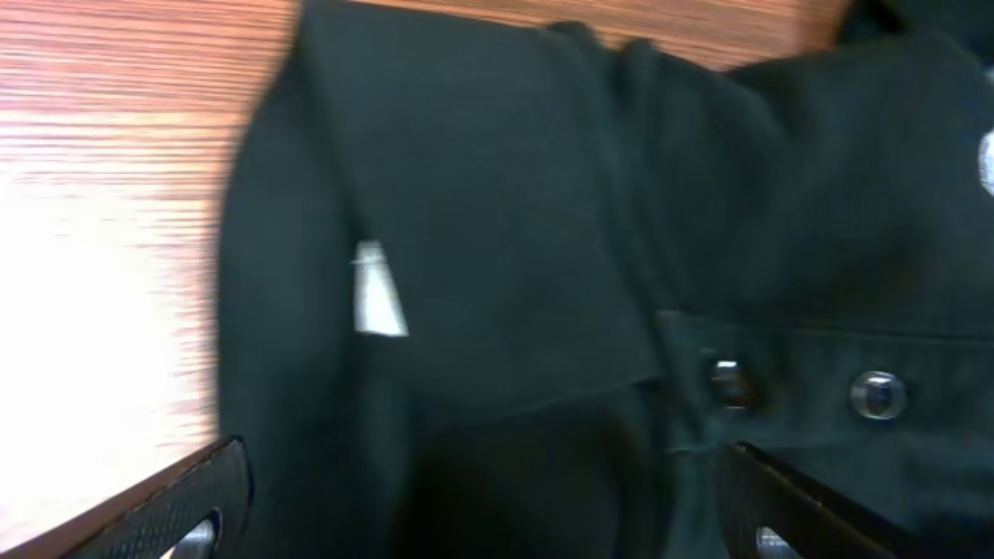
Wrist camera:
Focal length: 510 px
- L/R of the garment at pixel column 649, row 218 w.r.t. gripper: Right
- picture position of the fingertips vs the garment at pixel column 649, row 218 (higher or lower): Lower
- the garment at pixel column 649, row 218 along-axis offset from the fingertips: 9.9 centimeters
